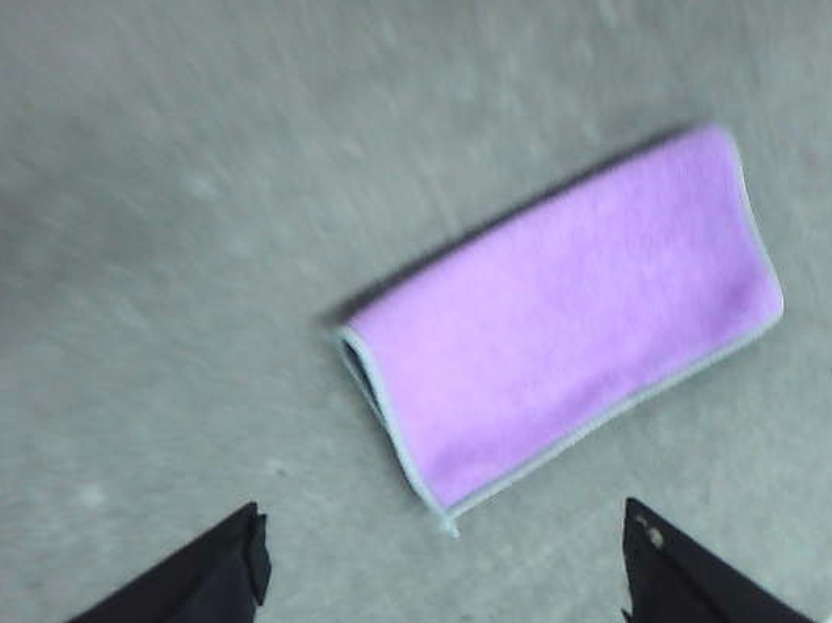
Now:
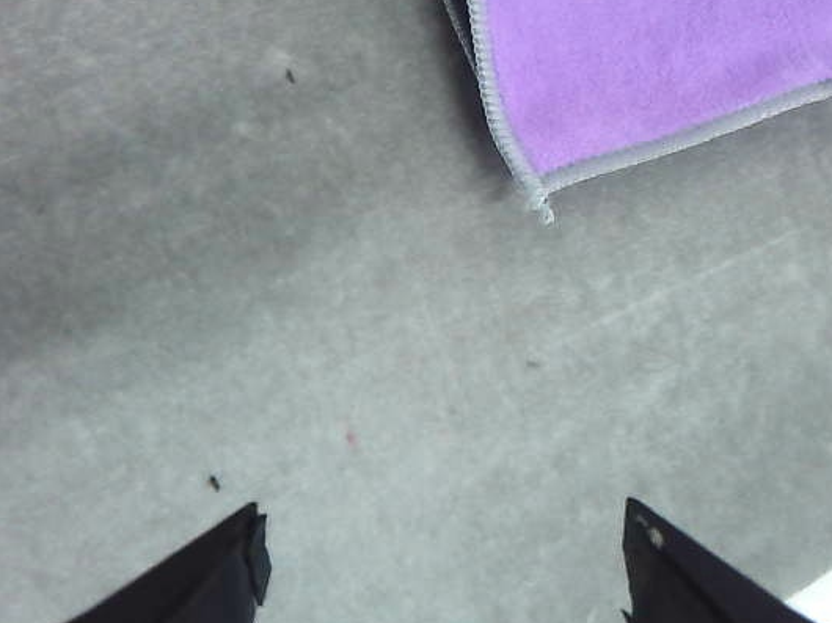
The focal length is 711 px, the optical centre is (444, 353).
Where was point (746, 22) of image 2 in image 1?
[571, 369]
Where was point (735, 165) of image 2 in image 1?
[586, 451]
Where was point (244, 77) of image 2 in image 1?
[253, 481]
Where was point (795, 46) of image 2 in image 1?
[608, 374]
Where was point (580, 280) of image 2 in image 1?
[490, 552]
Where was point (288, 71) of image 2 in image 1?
[280, 471]
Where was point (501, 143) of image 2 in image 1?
[418, 491]
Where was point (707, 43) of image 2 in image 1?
[546, 389]
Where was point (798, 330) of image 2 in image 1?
hidden
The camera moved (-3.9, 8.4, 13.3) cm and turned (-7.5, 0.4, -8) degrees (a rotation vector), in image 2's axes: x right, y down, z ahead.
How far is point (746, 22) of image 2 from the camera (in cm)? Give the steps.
In image 1: (571, 369)
Lens distortion: small
Without the rotation = (571, 369) rotated by (7.5, -0.4, 8) degrees = (569, 293)
Disparity in y = 293 - 22 = 271 px
Pixels from centre = 293 - 353 = -60 px
Depth = (focal length × move down - pixels from centre × move ahead) / disparity = (711 × 8.4 - (-60) × 13.3) / 271 = (5972.4 - (-798)) / 271 = 6770.4 / 271 = 25.0 cm
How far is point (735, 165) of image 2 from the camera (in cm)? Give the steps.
In image 1: (586, 451)
Lens distortion: small
Without the rotation = (586, 451) rotated by (7.5, -0.4, 8) degrees = (571, 376)
Disparity in y = 376 - 165 = 211 px
Pixels from centre = 376 - 353 = 23 px
Depth = (focal length × move down - pixels from centre × move ahead) / disparity = (711 × 8.4 - 23 × 13.3) / 211 = (5972.4 - 305.9) / 211 = 5666.5 / 211 = 26.9 cm
